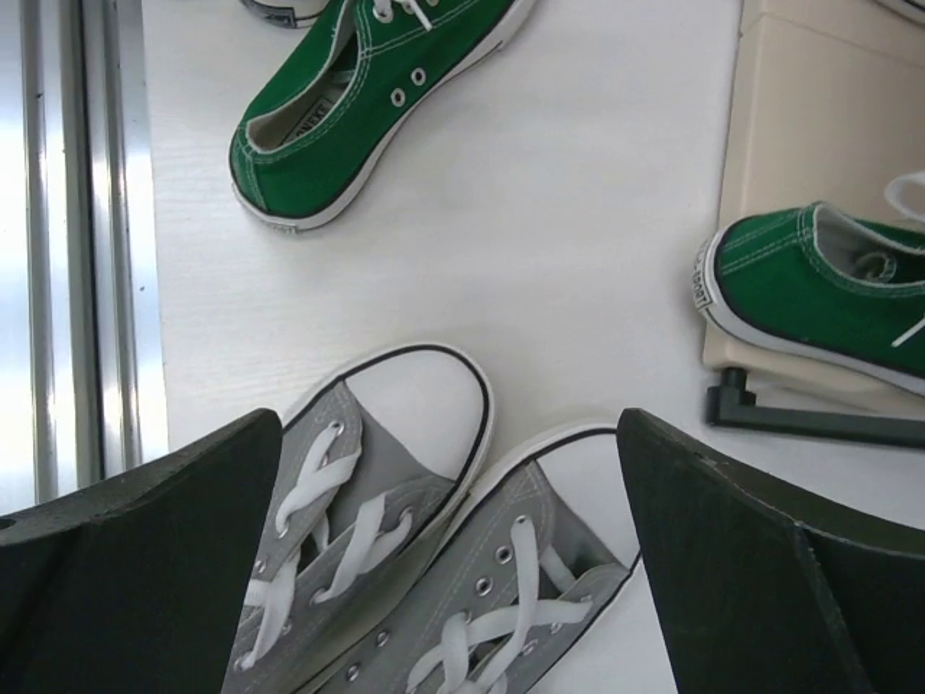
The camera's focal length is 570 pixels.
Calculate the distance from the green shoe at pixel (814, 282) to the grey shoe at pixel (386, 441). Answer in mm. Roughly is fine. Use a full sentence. A string stretched from the green shoe at pixel (814, 282) to the grey shoe at pixel (386, 441) would measure 207 mm.
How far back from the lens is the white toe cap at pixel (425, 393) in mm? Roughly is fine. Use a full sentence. Relative to the camera, the white toe cap at pixel (425, 393) sits at a depth of 263 mm.
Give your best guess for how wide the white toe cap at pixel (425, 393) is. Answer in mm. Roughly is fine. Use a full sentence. In reality, the white toe cap at pixel (425, 393) is 57 mm wide.
